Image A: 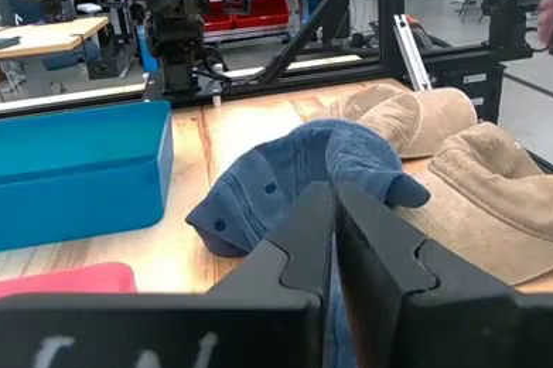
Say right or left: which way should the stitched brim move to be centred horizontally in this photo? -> Left
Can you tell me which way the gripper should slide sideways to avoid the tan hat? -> Left
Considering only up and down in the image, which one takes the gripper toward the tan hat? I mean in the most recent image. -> Down
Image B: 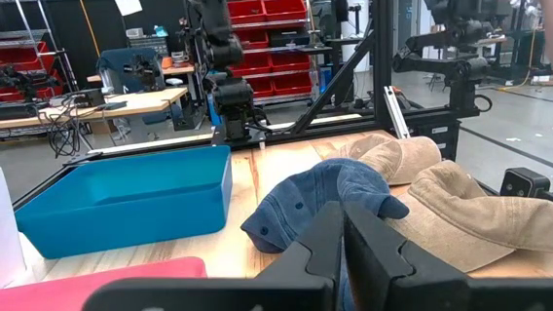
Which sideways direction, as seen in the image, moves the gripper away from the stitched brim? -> Left
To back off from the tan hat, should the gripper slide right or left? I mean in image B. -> Left
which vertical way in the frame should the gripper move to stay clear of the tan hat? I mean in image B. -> Up
